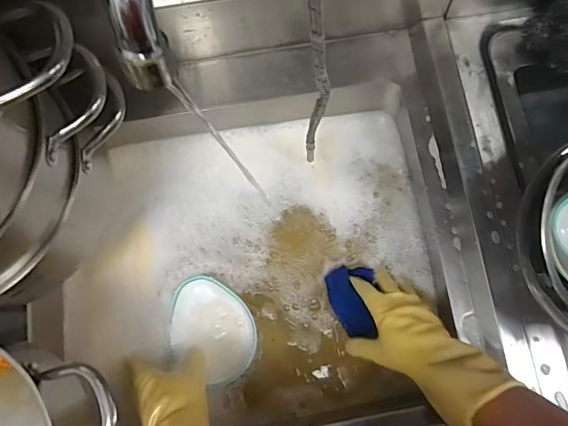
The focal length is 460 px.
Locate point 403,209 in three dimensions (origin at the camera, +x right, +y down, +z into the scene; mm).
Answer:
(175, -5, 656)

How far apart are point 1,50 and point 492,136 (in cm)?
54.2

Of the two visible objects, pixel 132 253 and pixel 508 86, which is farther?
pixel 132 253

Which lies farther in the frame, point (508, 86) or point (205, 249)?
point (205, 249)

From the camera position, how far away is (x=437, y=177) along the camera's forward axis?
1.884ft

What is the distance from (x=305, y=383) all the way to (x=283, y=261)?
173 mm

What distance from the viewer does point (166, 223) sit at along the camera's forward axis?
0.699m

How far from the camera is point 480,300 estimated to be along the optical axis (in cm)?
53.0

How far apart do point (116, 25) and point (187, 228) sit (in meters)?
0.516

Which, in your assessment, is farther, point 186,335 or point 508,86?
point 186,335

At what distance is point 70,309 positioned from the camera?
681 millimetres

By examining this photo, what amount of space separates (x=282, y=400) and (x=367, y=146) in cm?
38.6

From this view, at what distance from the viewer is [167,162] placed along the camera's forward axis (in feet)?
2.320

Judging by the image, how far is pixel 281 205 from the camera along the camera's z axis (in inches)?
26.98

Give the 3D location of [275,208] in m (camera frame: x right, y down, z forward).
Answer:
(-0.011, -0.006, 0.686)

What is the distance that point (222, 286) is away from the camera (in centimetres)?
67.6

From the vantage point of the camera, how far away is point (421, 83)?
59.8 centimetres

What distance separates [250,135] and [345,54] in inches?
7.36

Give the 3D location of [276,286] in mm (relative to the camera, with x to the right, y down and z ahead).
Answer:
(-10, 107, 668)

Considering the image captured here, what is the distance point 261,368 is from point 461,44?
0.530 m

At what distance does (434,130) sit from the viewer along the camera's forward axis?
0.583 meters
